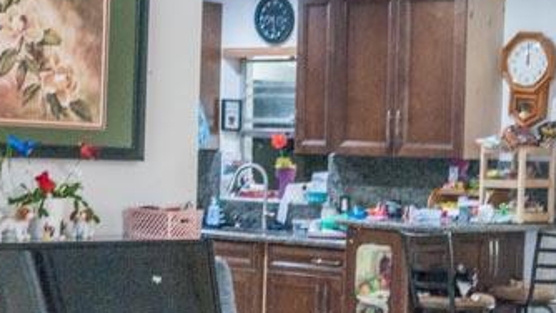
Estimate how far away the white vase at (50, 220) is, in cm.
539.1
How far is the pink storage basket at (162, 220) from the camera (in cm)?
575.4
